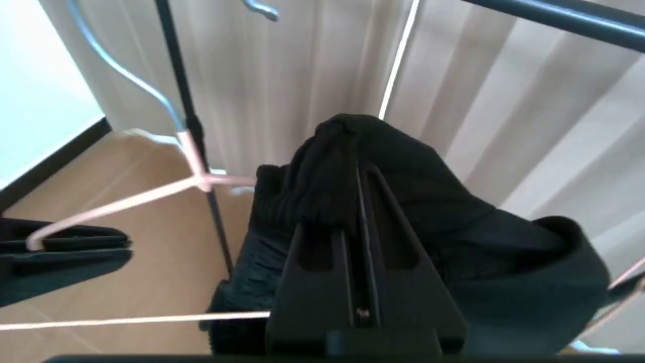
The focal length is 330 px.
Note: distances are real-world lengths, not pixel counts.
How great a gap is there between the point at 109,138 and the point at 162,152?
0.283 meters

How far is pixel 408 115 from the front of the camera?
813 mm

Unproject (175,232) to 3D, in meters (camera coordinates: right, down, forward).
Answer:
(-0.579, 0.209, 1.314)

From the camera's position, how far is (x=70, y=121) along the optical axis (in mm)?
1453

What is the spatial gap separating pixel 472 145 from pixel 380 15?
37.5cm

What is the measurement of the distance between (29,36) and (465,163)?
5.077ft

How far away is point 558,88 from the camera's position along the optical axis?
611mm

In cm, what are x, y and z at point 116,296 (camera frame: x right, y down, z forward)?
(-71.6, 41.2, 114.0)

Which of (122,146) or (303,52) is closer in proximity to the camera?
(303,52)

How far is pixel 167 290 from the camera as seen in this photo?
3.855ft

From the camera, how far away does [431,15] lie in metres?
0.622

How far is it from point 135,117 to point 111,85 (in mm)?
213

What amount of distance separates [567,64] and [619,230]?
480 millimetres

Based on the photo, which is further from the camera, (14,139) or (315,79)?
(14,139)

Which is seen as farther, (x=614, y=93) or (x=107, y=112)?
(x=107, y=112)

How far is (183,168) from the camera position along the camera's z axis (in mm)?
1520

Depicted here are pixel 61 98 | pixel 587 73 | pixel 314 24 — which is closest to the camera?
pixel 587 73

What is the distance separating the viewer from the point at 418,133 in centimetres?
84.2

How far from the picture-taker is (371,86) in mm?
802

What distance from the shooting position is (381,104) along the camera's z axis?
0.827 m

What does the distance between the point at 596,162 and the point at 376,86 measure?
1.655 ft

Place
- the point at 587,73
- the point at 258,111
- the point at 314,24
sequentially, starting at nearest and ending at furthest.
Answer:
the point at 587,73
the point at 314,24
the point at 258,111

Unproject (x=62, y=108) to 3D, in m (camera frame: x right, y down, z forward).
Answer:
(-1.115, -0.317, 1.399)
